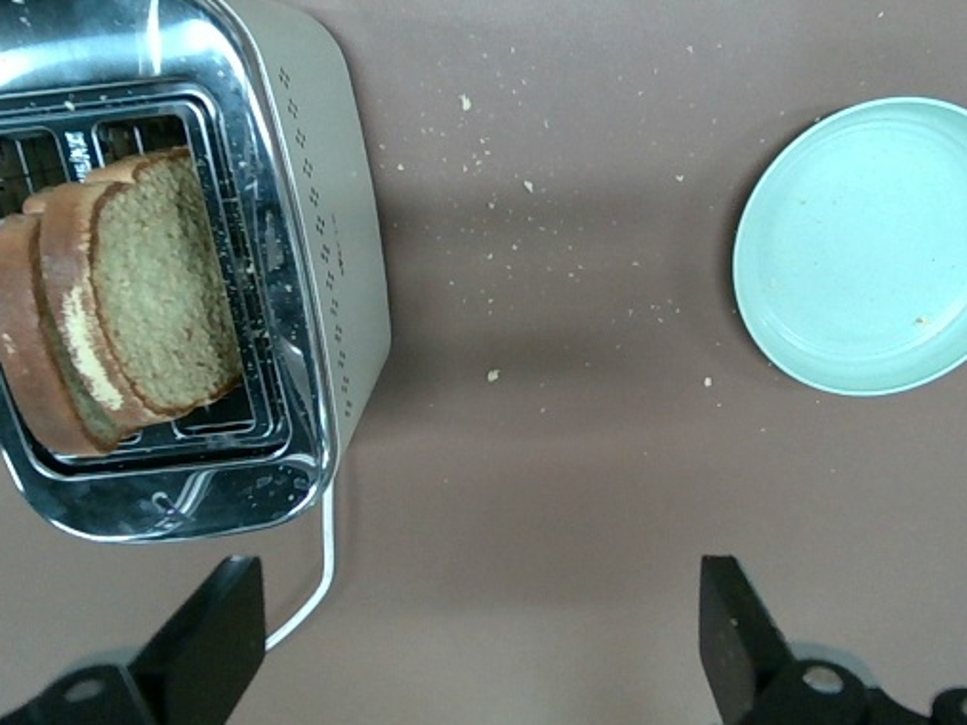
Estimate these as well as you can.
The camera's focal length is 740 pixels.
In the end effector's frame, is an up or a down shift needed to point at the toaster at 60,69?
Up.
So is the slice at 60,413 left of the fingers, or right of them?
Left.
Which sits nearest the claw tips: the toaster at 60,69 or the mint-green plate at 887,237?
The toaster.
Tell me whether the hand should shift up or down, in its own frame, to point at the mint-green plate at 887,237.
Up.
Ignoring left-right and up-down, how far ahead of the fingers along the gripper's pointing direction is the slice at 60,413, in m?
0.111 m.
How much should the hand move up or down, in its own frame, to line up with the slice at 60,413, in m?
Up: 0.007 m.
